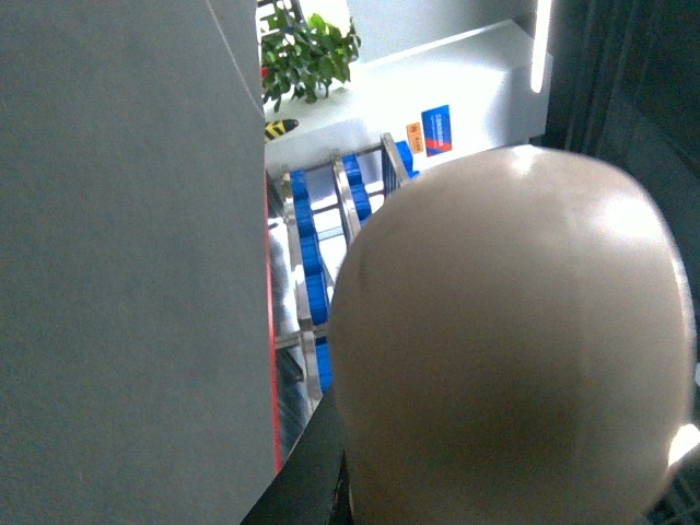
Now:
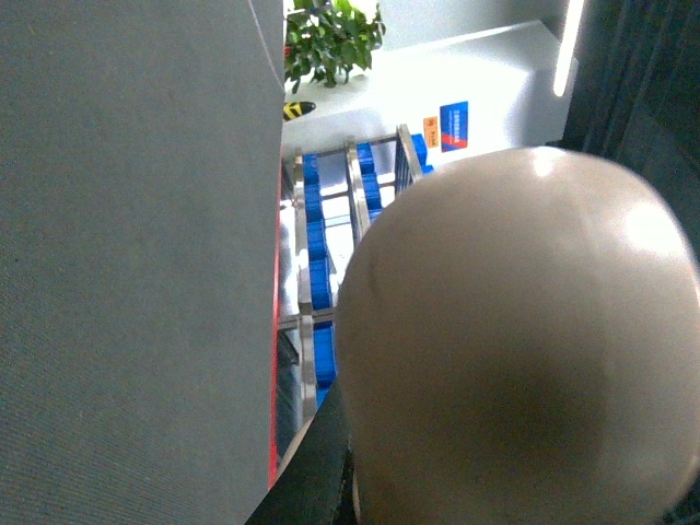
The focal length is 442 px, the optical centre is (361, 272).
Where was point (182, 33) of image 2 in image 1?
[155, 77]
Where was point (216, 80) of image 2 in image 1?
[193, 117]
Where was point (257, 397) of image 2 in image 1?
[259, 428]
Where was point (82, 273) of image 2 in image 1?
[72, 335]
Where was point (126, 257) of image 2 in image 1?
[115, 311]
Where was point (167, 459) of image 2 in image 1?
[172, 507]
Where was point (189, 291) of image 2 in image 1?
[182, 333]
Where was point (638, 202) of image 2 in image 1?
on the gripper
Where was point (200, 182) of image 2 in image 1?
[185, 222]
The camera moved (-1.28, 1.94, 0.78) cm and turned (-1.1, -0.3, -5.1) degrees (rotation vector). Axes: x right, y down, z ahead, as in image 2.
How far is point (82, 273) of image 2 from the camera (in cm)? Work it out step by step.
Match in image 1: (72, 335)
Lens distortion: small
With the camera's turn undone = (72, 335) rotated by (1.1, 0.3, 5.1) degrees = (72, 301)
Disparity in y = 301 - 273 = 28 px
Pixels from centre = 301 - 272 = 29 px
Depth = (focal length · move down - pixels from centre · move ahead) / disparity = (442 · 1.94 - 29 · 0.78) / 28 = (857.48 - 22.62) / 28 = 834.86 / 28 = 29.8 cm
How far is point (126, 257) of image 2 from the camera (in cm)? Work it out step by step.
Match in image 1: (115, 311)
Lens distortion: small
With the camera's turn undone = (115, 311) rotated by (1.1, 0.3, 5.1) degrees = (116, 281)
Disparity in y = 281 - 257 = 24 px
Pixels from centre = 281 - 272 = 9 px
Depth = (focal length · move down - pixels from centre · move ahead) / disparity = (442 · 1.94 - 9 · 0.78) / 24 = (857.48 - 7.02) / 24 = 850.46 / 24 = 35.4 cm
